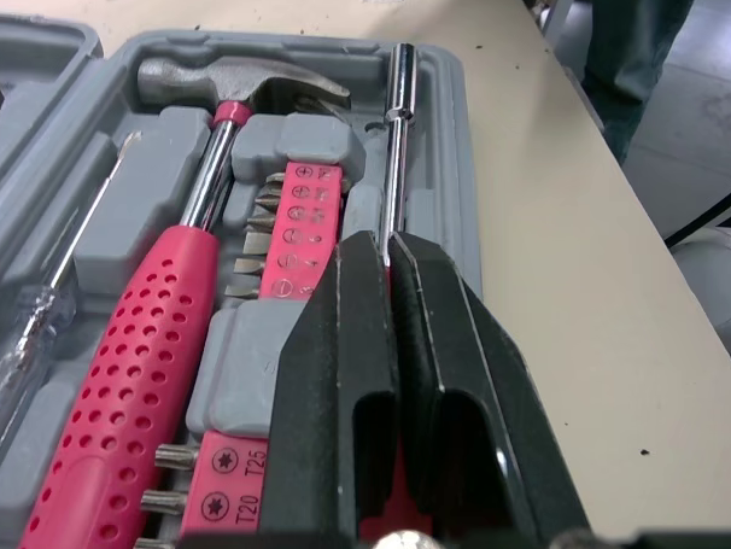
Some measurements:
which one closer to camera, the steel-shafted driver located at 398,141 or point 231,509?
Point 231,509 is closer.
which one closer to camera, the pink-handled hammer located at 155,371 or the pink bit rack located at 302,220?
The pink-handled hammer is closer.
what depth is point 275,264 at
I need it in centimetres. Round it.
Its depth is about 12 centimetres.
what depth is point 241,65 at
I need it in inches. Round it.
Roughly 7 inches from the viewpoint.
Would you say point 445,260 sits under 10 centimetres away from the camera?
Yes
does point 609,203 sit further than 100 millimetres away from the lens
Yes
